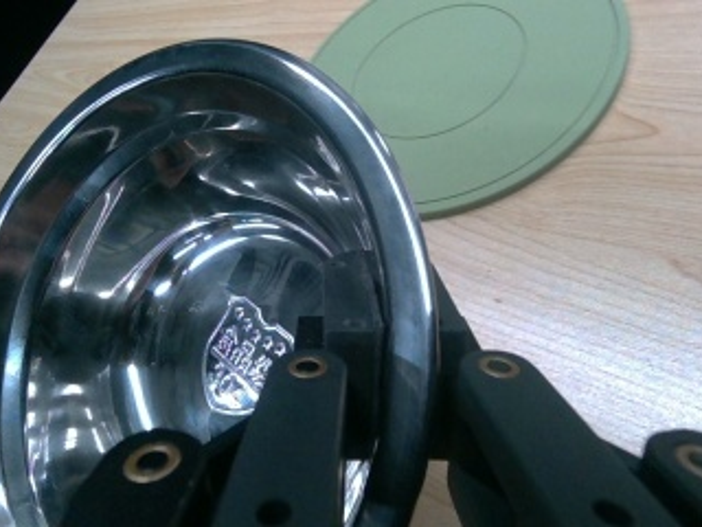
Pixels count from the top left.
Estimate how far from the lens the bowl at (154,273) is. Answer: 6.3in
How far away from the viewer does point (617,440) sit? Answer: 5.5in
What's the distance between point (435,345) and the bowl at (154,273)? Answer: 4.6in
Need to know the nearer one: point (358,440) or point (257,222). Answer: Point (358,440)
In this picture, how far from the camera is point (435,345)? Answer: 2.9in
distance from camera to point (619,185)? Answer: 6.8in
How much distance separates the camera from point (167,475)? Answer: 2.0in
